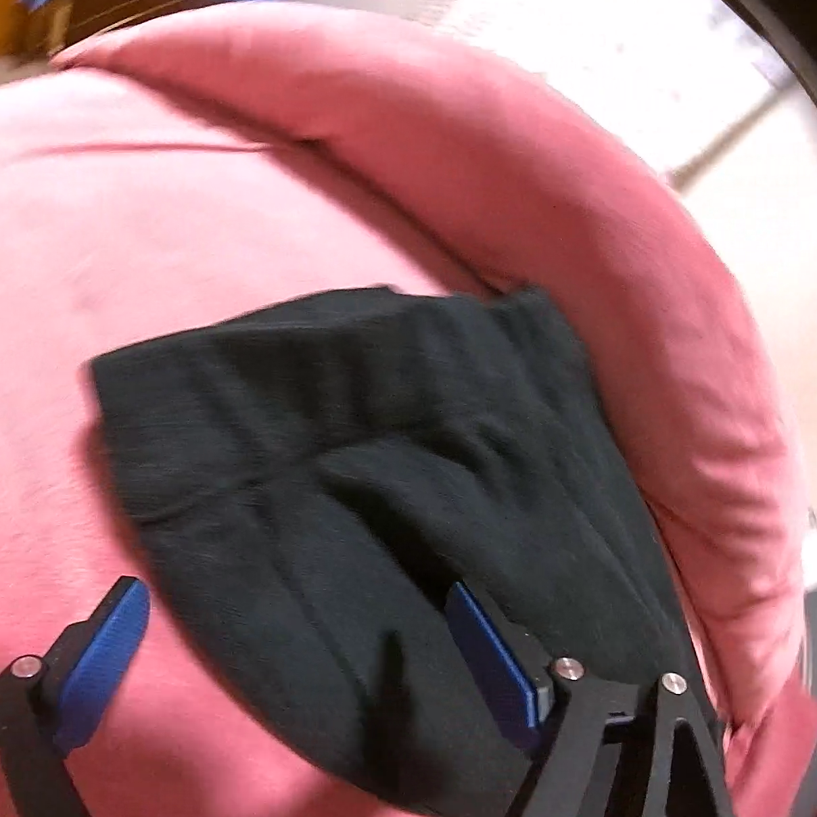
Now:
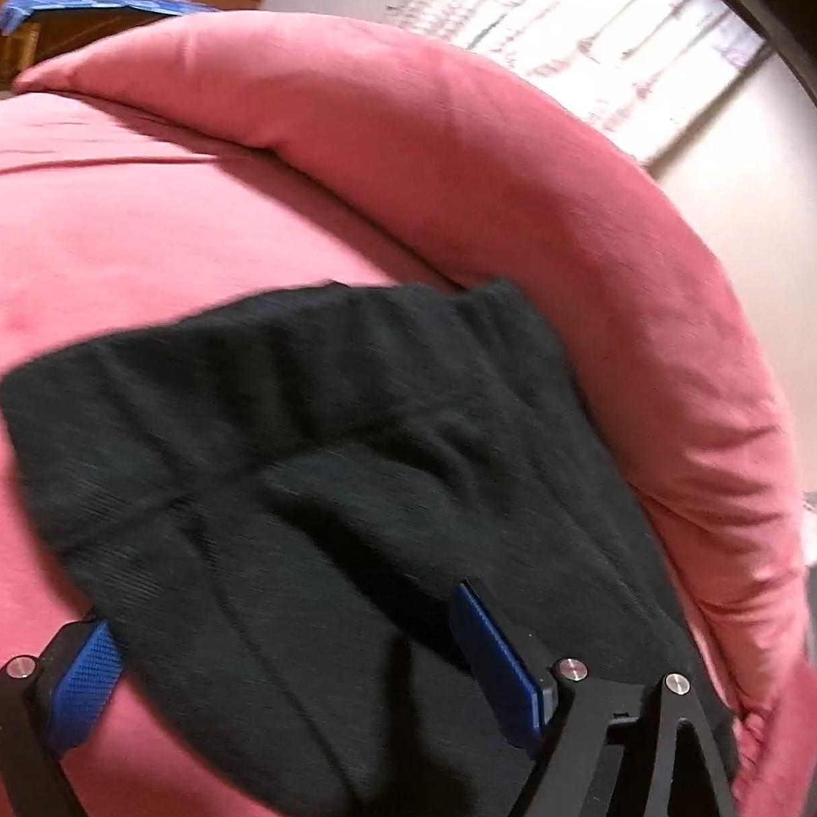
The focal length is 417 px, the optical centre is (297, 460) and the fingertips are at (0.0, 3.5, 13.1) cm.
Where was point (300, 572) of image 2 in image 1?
[352, 547]
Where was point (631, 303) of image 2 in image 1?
[651, 317]
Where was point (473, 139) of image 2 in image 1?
[511, 149]
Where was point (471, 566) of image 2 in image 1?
[496, 552]
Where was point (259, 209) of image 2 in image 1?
[310, 202]
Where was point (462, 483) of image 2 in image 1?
[493, 478]
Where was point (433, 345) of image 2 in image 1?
[474, 352]
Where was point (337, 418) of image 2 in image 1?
[390, 414]
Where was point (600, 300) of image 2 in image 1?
[622, 312]
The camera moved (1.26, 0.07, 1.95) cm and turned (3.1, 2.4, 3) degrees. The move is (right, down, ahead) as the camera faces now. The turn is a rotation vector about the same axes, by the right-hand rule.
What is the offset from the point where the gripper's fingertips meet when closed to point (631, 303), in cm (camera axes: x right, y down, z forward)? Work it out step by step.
In image 1: (651, 317)
Lens distortion: too large to triangulate
Depth: about 17.4 cm
Right of the camera: about 19.7 cm
Down from the camera: about -9.3 cm
Offset = (right, down, depth) - fingertips = (19.7, -9.3, 17.4) - (0.0, 3.5, 13.1) = (19.7, -12.8, 4.3) cm
Is that point where the fingertips would close? no
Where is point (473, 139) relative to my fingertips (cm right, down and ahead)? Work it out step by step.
In image 1: (511, 149)
Lens distortion: too large to triangulate
Depth: about 16.3 cm
Right of the camera: about 9.7 cm
Down from the camera: about -17.6 cm
Offset = (right, down, depth) - fingertips = (9.7, -17.6, 16.3) - (0.0, 3.5, 13.1) = (9.7, -21.1, 3.2) cm
Is that point where the fingertips would close? no
